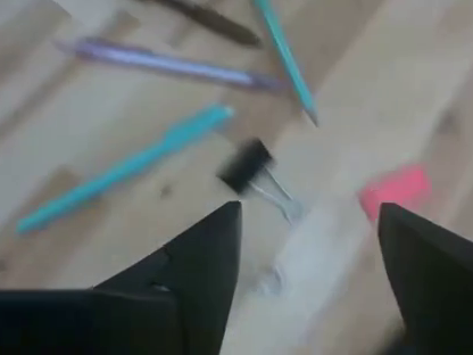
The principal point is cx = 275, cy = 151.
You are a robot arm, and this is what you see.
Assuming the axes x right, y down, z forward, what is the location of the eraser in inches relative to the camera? (3.2, 1.0, 10.0)
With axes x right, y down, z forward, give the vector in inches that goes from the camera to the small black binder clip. (-0.7, 0.4, 9.4)
